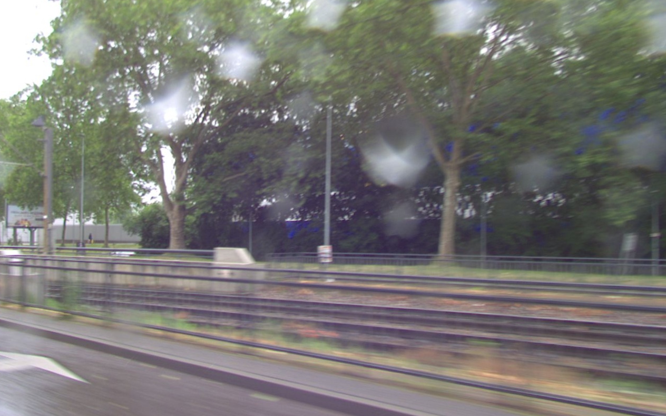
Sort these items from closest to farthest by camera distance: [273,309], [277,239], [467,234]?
1. [273,309]
2. [467,234]
3. [277,239]

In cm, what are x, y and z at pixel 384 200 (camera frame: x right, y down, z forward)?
(364, -51, 3944)

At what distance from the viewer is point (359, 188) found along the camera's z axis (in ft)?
139

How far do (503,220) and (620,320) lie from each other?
22741mm

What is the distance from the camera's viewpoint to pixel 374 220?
3952 centimetres

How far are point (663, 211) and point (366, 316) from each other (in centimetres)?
3009

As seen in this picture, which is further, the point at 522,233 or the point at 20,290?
the point at 522,233

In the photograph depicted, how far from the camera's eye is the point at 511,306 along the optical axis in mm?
13016

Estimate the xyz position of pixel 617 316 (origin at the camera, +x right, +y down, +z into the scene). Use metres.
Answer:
(5.83, 2.22, 11.72)

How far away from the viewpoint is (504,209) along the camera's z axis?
1352 inches

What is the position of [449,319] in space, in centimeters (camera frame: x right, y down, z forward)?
(224, 214, 1064)

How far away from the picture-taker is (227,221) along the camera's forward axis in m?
47.3

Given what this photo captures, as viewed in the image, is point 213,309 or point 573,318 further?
point 213,309

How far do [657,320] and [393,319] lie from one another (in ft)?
16.9

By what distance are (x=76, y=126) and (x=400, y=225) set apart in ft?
97.7

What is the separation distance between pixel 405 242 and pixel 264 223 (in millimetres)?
16636

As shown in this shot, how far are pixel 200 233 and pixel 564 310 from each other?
136 ft

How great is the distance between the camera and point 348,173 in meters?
45.2

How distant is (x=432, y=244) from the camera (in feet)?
124

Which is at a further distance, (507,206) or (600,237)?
(507,206)

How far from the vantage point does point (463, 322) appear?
34.5 ft

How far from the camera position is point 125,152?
40594 mm

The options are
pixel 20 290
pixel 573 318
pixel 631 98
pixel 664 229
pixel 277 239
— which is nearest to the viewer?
pixel 20 290
